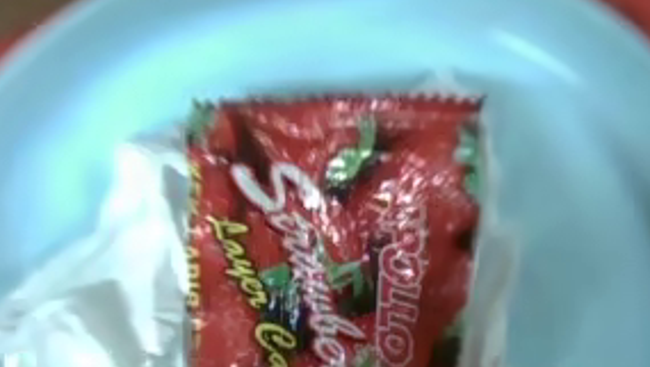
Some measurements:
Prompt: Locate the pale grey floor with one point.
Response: I can't answer that: there isn't a pale grey floor in the photo.

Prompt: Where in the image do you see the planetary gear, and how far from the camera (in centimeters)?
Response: I can't tell, because I don't see any planetary gear.

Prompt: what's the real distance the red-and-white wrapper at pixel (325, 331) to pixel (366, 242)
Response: 1.8 cm

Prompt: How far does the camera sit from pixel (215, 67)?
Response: 16.2 cm

